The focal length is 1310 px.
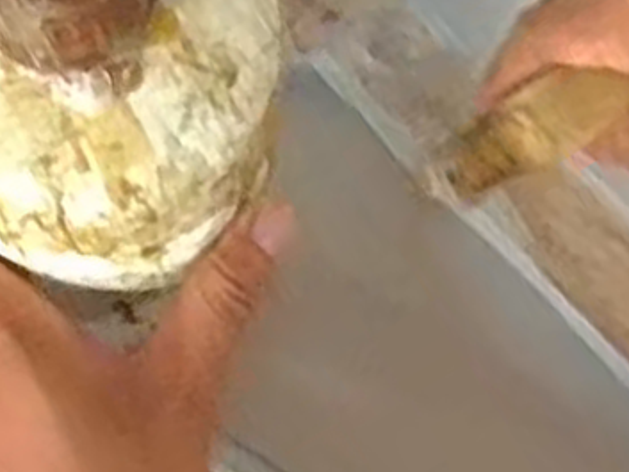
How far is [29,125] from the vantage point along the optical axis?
28.9 centimetres

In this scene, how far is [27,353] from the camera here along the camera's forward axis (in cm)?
32.1

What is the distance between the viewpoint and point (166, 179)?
0.968ft

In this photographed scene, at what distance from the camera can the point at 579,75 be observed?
0.361 meters

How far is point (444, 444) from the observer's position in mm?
450

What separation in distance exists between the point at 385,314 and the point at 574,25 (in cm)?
13.3

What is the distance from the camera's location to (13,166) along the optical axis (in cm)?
29.0

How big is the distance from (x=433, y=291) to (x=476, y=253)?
19 mm

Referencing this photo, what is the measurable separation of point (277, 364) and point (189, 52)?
0.178 metres

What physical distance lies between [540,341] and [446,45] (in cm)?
11.2

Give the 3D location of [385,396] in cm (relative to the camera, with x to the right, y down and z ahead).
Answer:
(2.3, 5.4, 45.2)

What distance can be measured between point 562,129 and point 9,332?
15.8 centimetres

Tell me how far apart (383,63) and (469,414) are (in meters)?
0.127

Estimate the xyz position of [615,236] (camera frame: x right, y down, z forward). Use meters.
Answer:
(0.101, 0.000, 0.456)

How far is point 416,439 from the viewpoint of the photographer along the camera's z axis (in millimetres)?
450

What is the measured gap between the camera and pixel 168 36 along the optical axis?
0.296 meters

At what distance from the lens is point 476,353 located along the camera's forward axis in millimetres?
449

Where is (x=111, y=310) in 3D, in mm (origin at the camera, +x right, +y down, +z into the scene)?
(-56, 21, 357)
